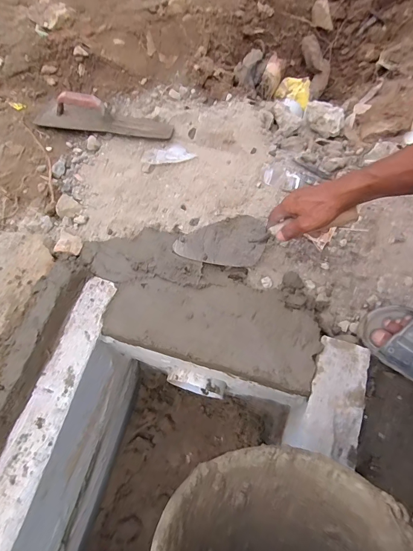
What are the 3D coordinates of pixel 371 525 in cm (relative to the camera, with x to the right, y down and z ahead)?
(16.0, 24.2, 32.7)

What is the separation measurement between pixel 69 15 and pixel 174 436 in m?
1.141

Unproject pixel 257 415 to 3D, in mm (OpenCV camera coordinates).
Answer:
(130, 356, 860)

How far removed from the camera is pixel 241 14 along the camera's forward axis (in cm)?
97.5

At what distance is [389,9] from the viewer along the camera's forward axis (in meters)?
1.037

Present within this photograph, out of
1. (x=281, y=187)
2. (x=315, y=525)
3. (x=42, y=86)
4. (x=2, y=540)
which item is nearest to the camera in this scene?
(x=315, y=525)

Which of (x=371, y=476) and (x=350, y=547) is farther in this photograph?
(x=371, y=476)

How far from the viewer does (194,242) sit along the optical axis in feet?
1.977

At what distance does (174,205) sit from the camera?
67.8 cm

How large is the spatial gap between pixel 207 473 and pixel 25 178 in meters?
0.635

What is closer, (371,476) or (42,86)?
(371,476)

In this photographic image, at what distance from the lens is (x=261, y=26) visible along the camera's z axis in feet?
3.223

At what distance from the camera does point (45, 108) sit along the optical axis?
756 mm

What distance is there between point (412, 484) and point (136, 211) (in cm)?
61.2

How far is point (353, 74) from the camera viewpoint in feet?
3.519

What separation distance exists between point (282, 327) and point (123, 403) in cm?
43.8

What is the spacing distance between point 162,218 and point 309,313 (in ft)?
1.071

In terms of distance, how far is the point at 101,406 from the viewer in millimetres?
648

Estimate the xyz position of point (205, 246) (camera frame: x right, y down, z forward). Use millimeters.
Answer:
(-2, -52, 600)

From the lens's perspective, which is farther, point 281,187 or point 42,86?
point 42,86

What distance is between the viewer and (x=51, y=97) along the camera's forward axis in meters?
0.777

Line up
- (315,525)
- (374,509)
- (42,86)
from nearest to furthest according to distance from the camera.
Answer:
(374,509) → (315,525) → (42,86)

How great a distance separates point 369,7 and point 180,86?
0.714m
